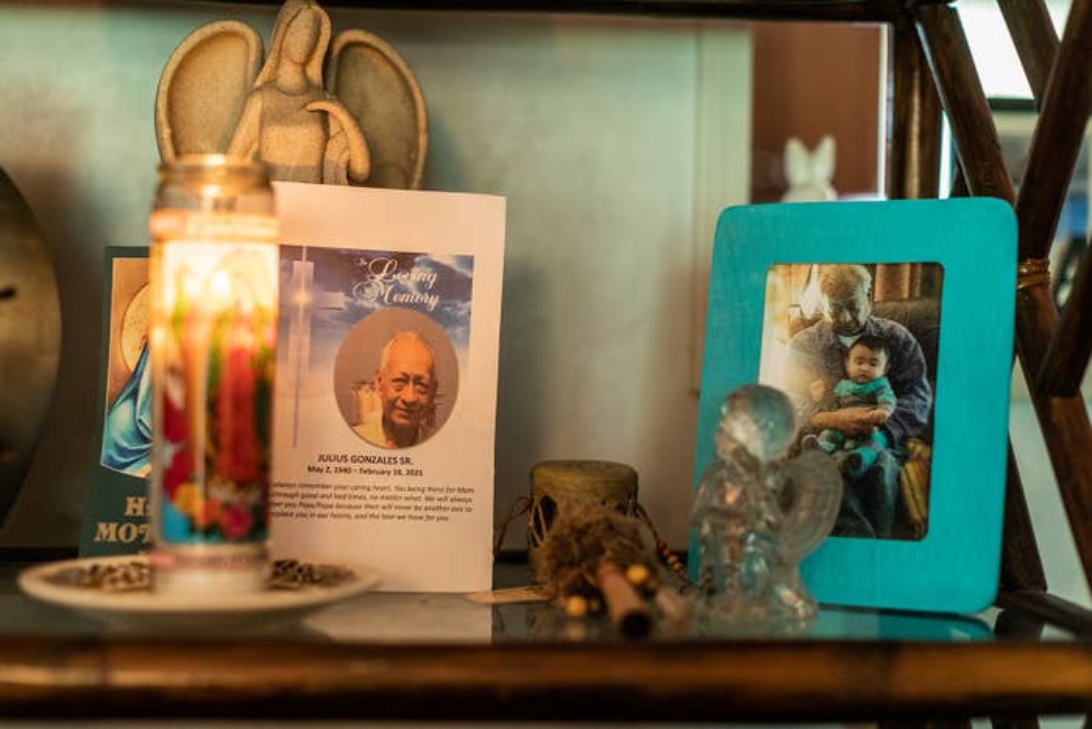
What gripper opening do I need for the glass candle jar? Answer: 56 mm
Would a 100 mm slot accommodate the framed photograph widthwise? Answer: nope
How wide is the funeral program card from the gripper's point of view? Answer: Around 119 mm across.
